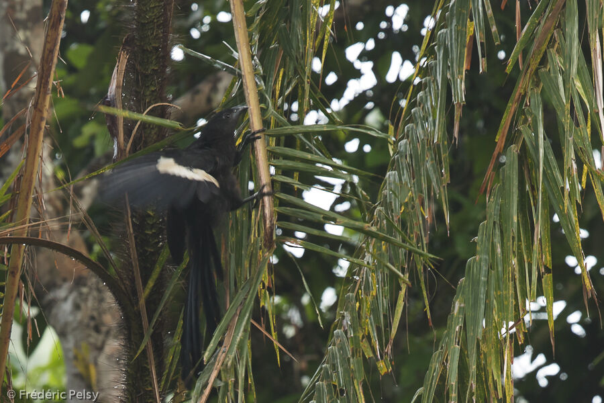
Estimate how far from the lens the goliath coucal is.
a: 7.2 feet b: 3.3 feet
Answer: a: 7.2 feet
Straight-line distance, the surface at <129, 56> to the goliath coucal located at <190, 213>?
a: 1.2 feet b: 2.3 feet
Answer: a: 1.2 feet
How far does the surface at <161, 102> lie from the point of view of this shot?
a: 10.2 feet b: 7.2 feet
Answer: b: 7.2 feet
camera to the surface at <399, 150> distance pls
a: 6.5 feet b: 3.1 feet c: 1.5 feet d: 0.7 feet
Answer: a: 6.5 feet
